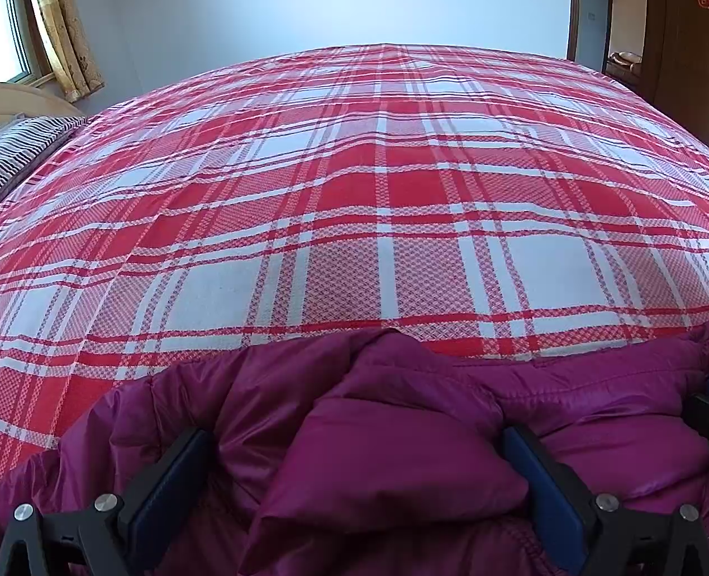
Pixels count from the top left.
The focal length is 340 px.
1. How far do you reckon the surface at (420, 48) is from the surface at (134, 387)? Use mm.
864 millimeters
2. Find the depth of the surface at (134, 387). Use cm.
10.6 centimeters
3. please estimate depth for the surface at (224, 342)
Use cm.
12.9 centimeters
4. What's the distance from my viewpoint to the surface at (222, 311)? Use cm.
14.0 centimeters
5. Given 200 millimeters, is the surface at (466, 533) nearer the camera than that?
yes
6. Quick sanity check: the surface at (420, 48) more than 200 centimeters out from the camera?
no
